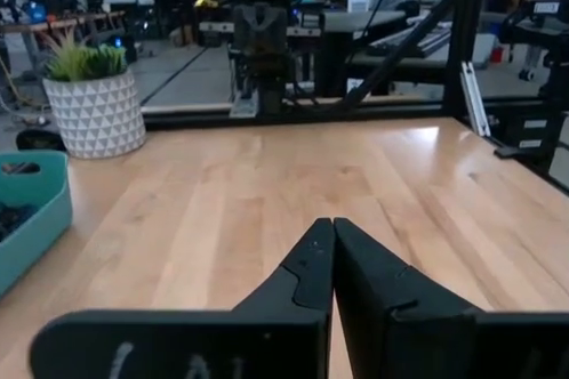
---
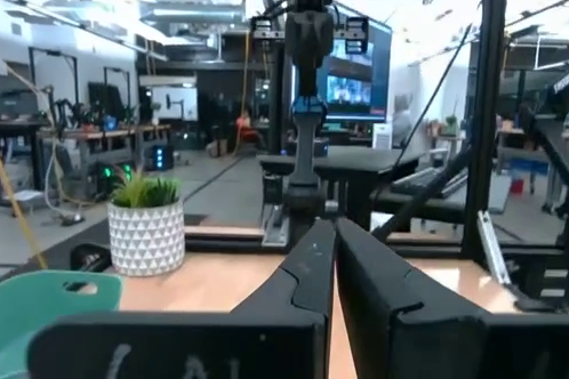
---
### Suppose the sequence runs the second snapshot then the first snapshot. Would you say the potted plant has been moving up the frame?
yes

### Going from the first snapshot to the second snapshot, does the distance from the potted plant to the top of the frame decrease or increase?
increase

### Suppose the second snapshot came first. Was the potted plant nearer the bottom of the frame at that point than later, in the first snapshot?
yes

